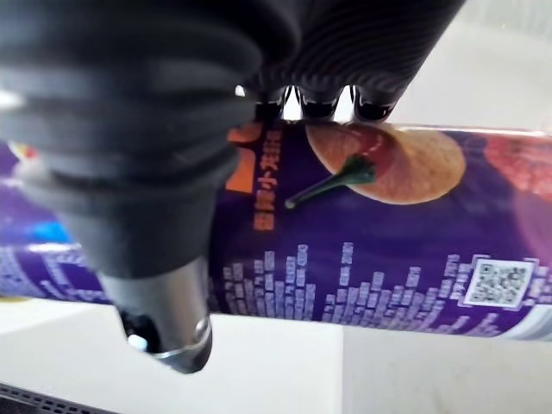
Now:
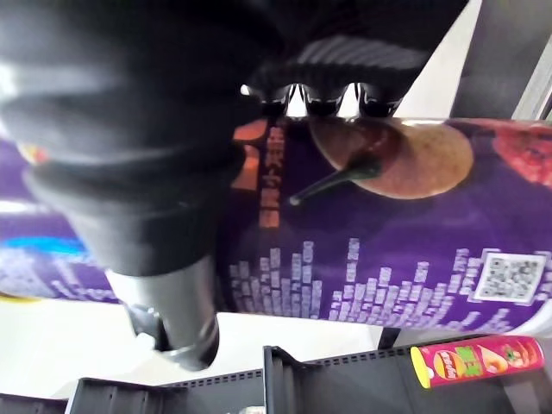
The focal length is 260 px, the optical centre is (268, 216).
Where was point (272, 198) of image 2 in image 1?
moved
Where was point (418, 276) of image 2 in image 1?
moved
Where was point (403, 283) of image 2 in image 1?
moved
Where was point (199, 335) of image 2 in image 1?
on the gripper
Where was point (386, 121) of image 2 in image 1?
on the gripper
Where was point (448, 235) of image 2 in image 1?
moved
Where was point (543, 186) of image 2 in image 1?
moved
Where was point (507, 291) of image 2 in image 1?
moved
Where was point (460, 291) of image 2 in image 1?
moved
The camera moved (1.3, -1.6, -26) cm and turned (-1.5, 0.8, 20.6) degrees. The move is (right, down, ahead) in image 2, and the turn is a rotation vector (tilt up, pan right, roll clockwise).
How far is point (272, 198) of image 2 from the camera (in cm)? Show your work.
Same point in image 1: it moved, so can't triangulate
Depth ≈ 7.9 cm
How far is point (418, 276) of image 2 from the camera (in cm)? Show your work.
Same point in image 1: it moved, so can't triangulate
Depth ≈ 8.0 cm
